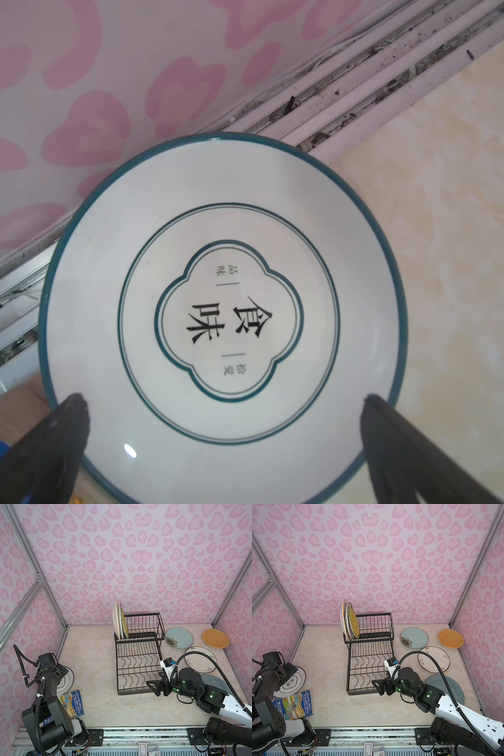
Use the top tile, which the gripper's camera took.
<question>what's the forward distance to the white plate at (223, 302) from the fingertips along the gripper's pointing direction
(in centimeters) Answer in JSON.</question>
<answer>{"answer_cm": 8.2}</answer>
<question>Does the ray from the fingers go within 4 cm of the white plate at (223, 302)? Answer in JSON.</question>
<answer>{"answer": true}</answer>
